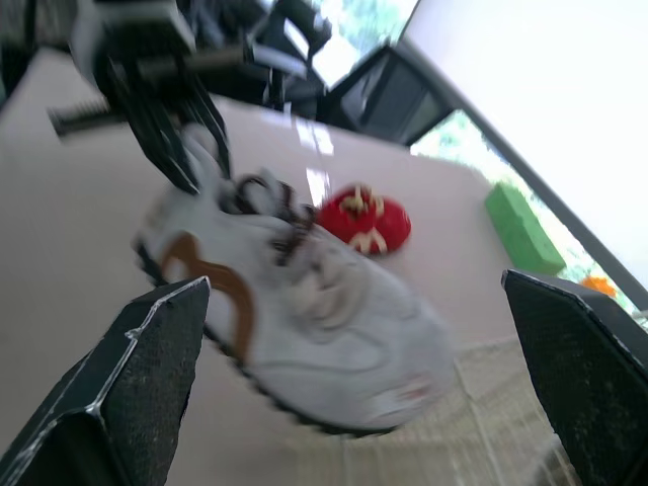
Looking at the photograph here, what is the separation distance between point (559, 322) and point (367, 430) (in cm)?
11.5

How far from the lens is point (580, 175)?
0.801m

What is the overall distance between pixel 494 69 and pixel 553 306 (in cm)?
108.0

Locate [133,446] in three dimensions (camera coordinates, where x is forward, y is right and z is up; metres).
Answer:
(0.063, -0.030, -0.032)

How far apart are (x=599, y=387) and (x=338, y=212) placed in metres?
0.367

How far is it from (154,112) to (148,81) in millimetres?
25

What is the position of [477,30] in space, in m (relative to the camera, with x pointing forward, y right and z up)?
(1.047, 0.413, 0.573)

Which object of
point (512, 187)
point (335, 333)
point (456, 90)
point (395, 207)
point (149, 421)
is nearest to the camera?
point (149, 421)

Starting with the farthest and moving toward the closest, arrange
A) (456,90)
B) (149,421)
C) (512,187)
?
(456,90) > (512,187) > (149,421)

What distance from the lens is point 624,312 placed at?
0.071 m

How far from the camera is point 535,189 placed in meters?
0.877

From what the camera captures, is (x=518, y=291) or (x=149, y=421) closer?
(x=149, y=421)

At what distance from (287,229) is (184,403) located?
113 mm

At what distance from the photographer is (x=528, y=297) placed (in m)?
0.090

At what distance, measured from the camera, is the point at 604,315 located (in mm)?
69

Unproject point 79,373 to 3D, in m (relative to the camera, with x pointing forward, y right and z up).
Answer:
(0.061, -0.038, -0.020)

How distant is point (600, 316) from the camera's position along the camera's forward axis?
2.71 inches

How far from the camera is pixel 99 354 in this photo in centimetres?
6.4

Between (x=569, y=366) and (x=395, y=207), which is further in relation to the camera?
(x=395, y=207)

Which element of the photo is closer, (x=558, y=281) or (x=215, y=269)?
(x=558, y=281)

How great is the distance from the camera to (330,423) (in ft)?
0.548

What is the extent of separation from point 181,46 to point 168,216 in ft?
0.311

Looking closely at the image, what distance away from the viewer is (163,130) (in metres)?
0.198
